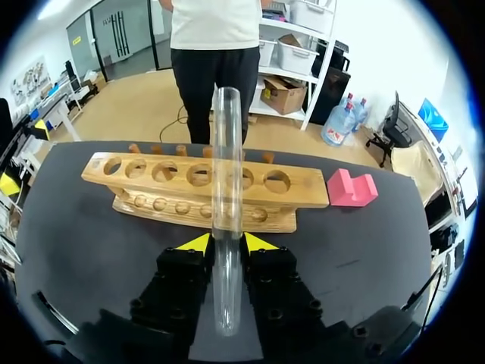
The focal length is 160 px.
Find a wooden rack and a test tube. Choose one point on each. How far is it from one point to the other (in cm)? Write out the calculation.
Wooden rack: pixel (299, 189), depth ~ 11.6 cm
Test tube: pixel (226, 136), depth ~ 11.4 cm
Difference in the image plane ~ 6.8 cm
Depth difference = 11.6 - 11.4 = 0.2 cm
Distance = sqrt(difference in the image plane**2 + depth difference**2) = sqrt(6.8**2 + 0.2**2) = 6.8 cm
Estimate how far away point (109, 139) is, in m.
1.357
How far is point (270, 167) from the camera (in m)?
0.126
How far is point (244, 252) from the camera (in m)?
0.091
